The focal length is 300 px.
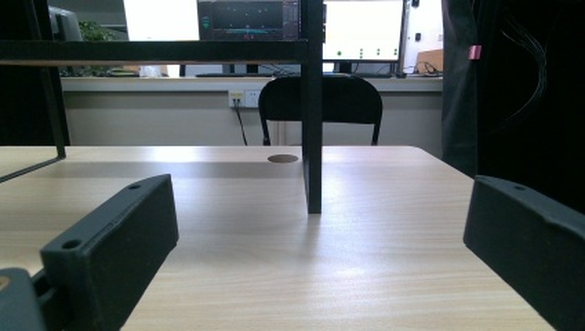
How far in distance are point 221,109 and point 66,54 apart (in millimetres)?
1257

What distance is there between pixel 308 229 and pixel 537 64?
1311mm

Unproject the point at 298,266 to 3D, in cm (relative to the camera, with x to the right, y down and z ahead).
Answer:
(0.5, 8.1, 23.8)

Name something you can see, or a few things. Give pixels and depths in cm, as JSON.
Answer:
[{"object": "rack leg", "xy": [315, 123], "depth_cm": 29.6}]

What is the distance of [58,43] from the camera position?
10.82 inches

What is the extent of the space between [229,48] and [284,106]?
76.6 cm

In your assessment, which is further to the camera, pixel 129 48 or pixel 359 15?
pixel 359 15

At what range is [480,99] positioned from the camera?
1203mm

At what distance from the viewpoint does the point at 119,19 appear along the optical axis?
4.031 m

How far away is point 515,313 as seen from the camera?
190 mm

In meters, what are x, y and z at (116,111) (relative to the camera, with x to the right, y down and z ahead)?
(-0.893, -0.276, 1.519)

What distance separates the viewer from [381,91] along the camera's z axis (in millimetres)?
1499

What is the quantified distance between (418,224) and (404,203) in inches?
1.95

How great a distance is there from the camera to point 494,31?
1.164 meters

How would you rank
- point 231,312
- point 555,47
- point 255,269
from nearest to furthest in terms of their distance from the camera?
point 231,312 < point 255,269 < point 555,47

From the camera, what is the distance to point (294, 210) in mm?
333

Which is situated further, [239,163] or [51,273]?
[239,163]

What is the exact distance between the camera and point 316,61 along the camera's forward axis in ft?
0.929
